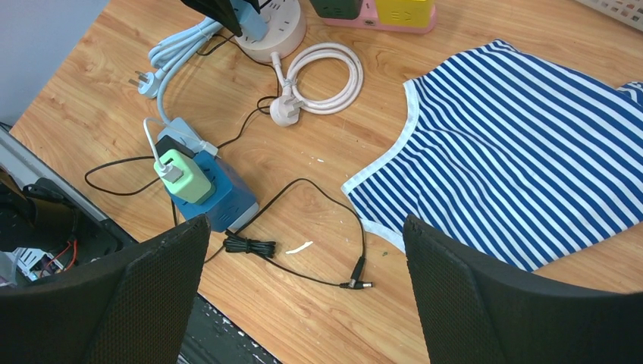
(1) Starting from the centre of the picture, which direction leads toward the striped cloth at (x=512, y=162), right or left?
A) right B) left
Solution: A) right
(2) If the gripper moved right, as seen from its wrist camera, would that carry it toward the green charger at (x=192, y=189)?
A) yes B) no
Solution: B) no
